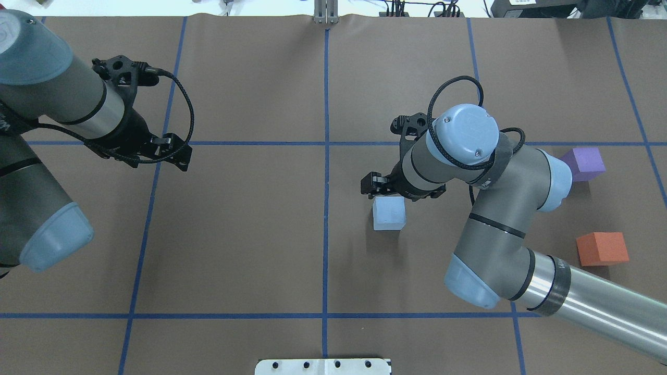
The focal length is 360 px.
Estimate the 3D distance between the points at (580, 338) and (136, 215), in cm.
99.0
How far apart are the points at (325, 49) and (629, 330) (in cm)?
87.3
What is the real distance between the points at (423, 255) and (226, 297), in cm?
43.3
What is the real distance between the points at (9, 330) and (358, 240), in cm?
73.2
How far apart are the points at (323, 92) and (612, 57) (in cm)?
80.2
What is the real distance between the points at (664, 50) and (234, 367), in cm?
138.0
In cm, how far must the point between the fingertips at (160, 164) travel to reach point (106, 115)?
20.4
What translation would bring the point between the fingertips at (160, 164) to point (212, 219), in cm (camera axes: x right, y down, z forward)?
3.3, 11.4, 17.6
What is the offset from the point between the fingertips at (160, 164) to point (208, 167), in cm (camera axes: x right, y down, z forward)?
0.9, -0.5, 22.1
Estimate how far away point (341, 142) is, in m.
0.900
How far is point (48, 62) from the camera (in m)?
0.366
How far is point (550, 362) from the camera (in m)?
0.732
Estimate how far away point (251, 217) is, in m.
0.830
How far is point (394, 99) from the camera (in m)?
0.944
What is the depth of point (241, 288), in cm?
77.4
